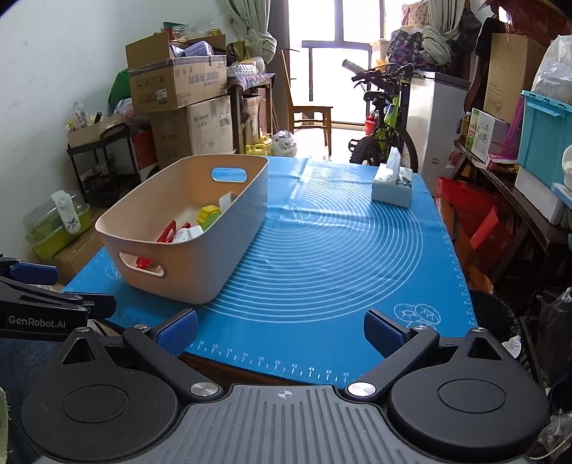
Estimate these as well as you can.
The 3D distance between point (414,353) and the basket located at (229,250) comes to 31.5 cm.
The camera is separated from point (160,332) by 9.1 cm.
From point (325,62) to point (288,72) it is 78.3 cm.
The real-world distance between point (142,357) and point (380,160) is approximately 116.4 cm.
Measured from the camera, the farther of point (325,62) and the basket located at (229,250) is point (325,62).
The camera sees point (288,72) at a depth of 224.2 cm.
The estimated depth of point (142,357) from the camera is 6.9 cm.
